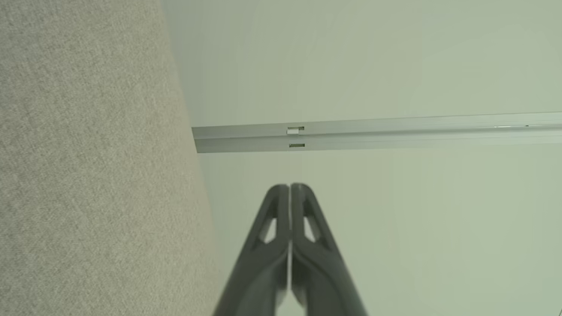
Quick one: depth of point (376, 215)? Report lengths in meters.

Close to 0.872 m.

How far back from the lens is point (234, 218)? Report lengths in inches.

It's 35.5 in away.

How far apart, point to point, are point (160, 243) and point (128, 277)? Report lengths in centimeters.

Around 6.0 cm, point to point.

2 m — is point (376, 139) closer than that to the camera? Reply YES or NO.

YES.

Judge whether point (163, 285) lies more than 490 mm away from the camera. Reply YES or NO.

NO.

